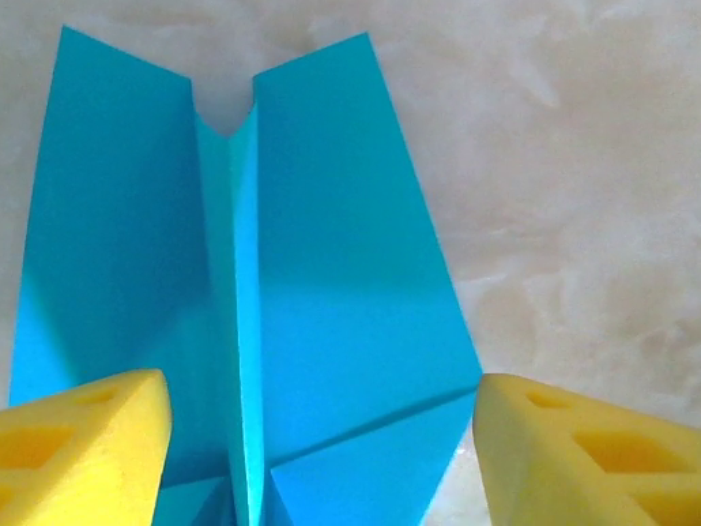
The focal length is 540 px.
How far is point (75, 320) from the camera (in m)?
0.13
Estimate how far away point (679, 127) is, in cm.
15.7
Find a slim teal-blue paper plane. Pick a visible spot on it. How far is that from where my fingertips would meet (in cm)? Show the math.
Where the fingertips would meet: pixel (322, 399), depth ≈ 9.4 cm
Slim teal-blue paper plane: pixel (262, 263), depth ≈ 13.7 cm
Ahead = object depth − fingertip depth = 13.7 − 9.4 = 4.3 cm
Right of the fingertips ≈ -1.5 cm
Down from the fingertips ≈ -1.9 cm
Distance = √(ahead² + right² + down²) = √(4.3² + (-1.5)² + (-1.9)²) = 4.9 cm
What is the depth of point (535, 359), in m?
0.15
